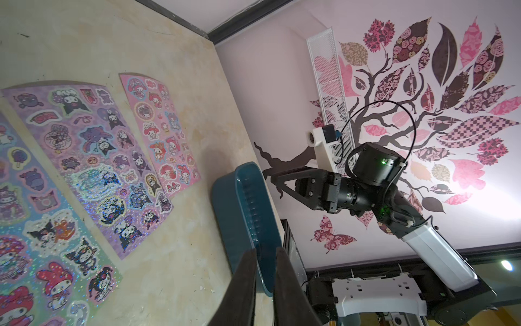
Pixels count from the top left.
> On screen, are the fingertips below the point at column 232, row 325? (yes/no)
No
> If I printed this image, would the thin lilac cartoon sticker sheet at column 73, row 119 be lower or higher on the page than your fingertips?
Higher
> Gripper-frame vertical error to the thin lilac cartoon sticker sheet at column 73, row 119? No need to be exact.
0.04 m up
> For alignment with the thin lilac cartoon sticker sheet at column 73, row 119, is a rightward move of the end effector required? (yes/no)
No
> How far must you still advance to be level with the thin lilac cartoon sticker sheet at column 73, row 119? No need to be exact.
0.11 m
